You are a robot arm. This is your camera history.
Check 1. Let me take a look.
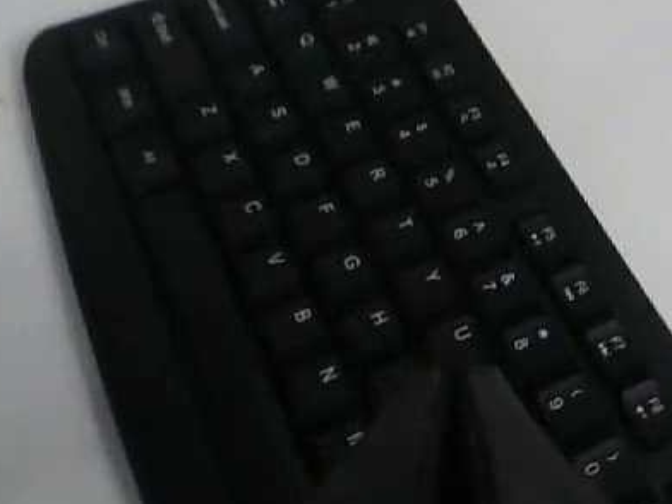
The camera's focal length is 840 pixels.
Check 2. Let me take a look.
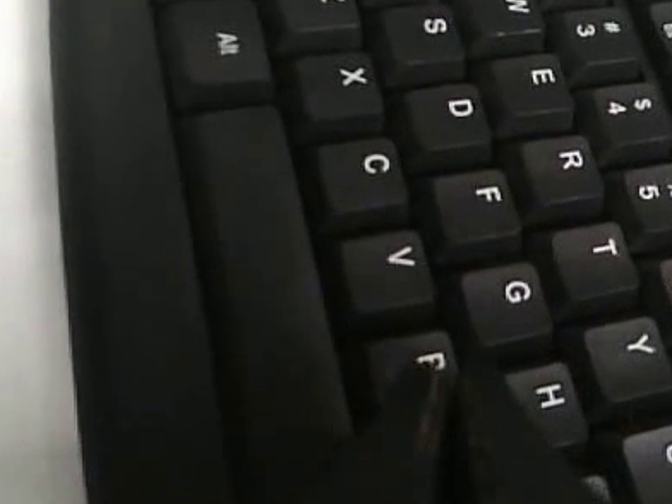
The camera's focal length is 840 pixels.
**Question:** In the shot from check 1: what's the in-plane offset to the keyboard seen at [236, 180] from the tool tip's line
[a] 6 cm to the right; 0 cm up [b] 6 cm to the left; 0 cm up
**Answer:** [b]

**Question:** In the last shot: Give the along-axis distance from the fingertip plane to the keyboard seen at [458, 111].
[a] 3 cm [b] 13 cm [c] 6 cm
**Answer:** [c]

